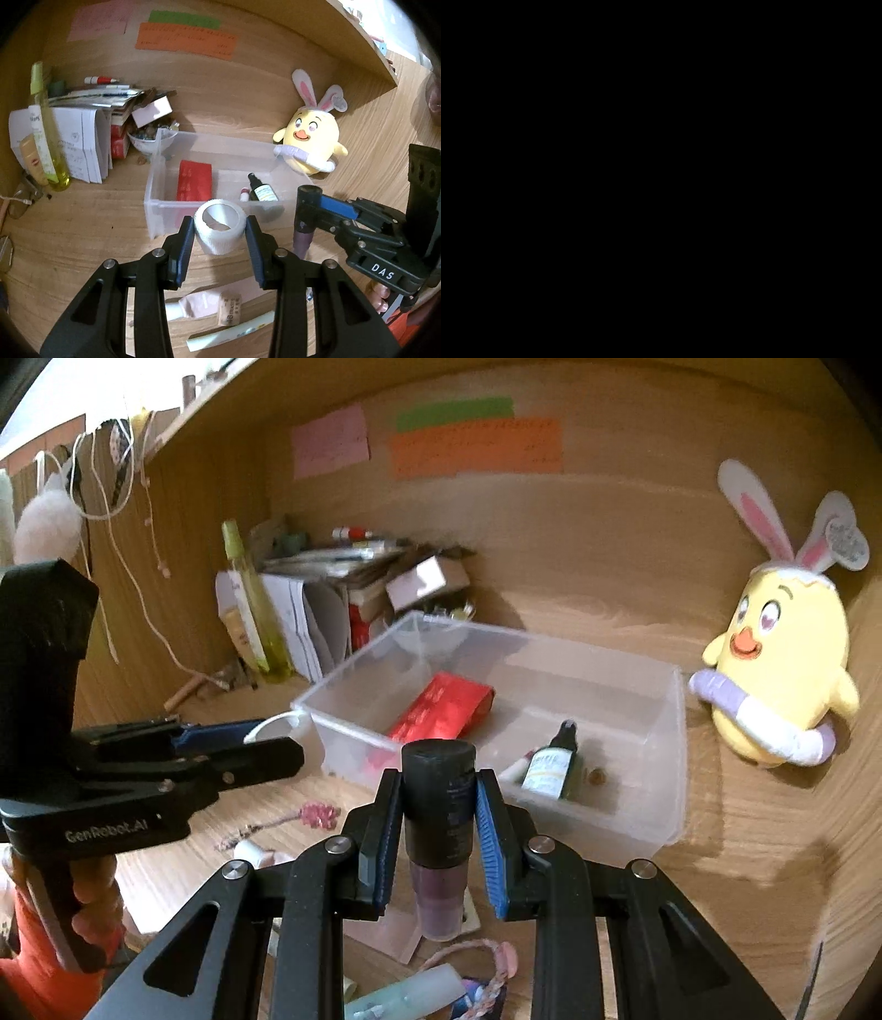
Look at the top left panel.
> please estimate depth for the pink tube at [198, 303]
[A] 28.8 cm [B] 57.4 cm [C] 14.5 cm
[C] 14.5 cm
> I'd like the distance from the camera to the small dark dropper bottle at [262, 190].
[A] 50.2 cm [B] 26.8 cm
[B] 26.8 cm
> hey which is further back, the point at [80, 227] or the red packet at [194, 181]
[A] the red packet at [194, 181] [B] the point at [80, 227]
[A] the red packet at [194, 181]
> What distance separates the pink tube at [198, 303] from the small dark dropper bottle at [262, 190]?
[A] 11.1 cm [B] 19.1 cm
[B] 19.1 cm
> I want to know how far the point at [263, 141] is from the camera.
[A] 97.9 cm [B] 24.2 cm [C] 48.6 cm [D] 197.1 cm
[C] 48.6 cm
> From the viewpoint of this shot, is the point at [263, 203] under 40 cm away?
[A] Yes [B] No
[A] Yes
> For the point at [96, 226] and the point at [182, 67], which is farther from the camera?
[A] the point at [96, 226] [B] the point at [182, 67]
[B] the point at [182, 67]
